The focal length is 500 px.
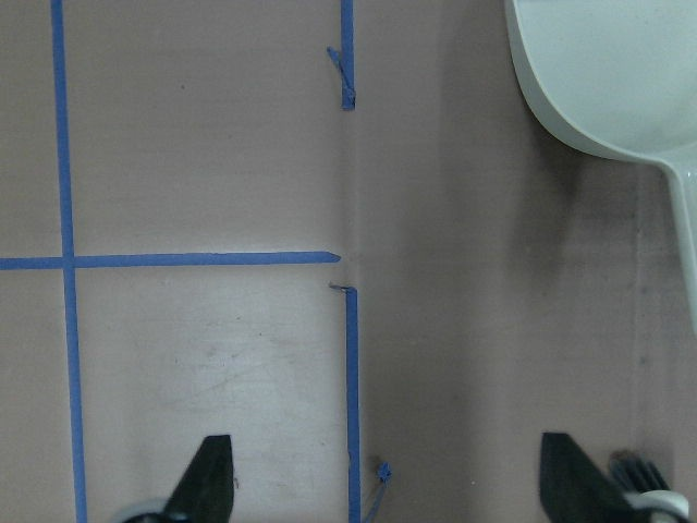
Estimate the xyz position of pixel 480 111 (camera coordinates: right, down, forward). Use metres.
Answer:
(0.106, -0.125, 0.415)

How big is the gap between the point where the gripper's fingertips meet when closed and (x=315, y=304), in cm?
27.1

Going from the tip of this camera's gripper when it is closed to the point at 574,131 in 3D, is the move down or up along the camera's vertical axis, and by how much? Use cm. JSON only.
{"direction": "up", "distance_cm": 15.1}

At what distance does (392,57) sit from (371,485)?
36.1cm

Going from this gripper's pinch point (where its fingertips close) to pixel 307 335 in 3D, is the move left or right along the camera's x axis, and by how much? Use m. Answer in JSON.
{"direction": "left", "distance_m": 0.049}

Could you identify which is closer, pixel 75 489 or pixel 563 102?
pixel 563 102

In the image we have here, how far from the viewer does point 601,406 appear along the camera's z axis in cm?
42.6

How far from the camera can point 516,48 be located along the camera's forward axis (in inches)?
15.05

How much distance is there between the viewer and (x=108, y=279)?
0.429m

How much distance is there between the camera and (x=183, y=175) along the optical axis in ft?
1.386

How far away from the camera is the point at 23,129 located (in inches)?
16.64

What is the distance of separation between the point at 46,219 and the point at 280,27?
25.4cm

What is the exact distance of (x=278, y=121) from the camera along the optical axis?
418 millimetres

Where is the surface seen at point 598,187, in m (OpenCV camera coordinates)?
(0.204, -0.063, 0.417)

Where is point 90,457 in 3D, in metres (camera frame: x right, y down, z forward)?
(-0.226, 0.168, 0.438)

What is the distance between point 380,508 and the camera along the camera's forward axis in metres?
0.435

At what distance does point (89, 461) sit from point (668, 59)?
1.942 ft

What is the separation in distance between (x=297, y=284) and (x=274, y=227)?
5.2 cm

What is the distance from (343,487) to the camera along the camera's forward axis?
43.5cm

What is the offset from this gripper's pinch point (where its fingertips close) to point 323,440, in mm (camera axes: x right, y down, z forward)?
(-36, 94, 273)

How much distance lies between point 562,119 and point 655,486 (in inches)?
12.00

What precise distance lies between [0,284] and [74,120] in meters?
0.154

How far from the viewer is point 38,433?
1.436 feet
